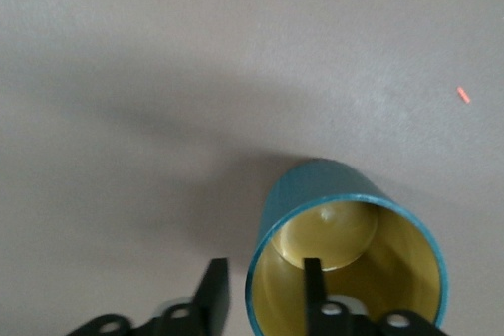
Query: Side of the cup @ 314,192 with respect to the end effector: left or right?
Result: right
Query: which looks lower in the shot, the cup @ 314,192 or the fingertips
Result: the fingertips
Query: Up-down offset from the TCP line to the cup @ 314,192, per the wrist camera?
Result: up: 37mm
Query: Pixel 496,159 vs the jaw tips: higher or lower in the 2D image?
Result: higher
